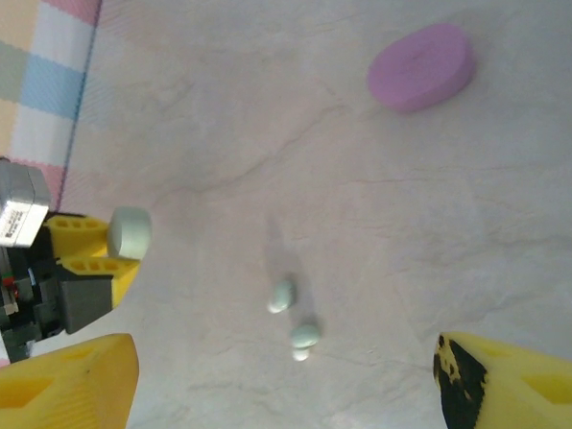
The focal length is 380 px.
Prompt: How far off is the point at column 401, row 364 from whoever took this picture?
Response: approx. 22.8 centimeters

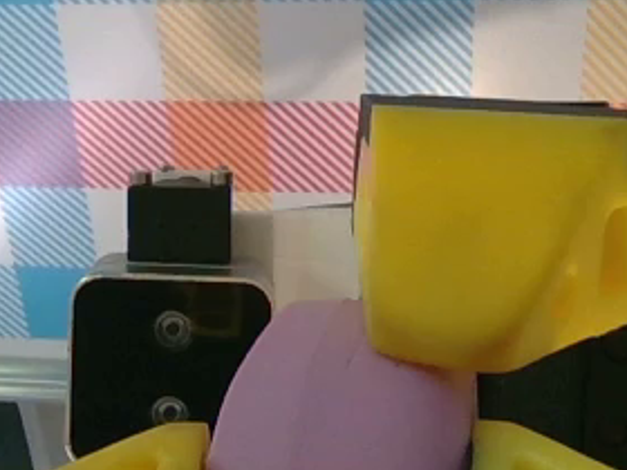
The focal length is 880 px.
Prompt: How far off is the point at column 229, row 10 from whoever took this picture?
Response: approx. 70.8 centimeters

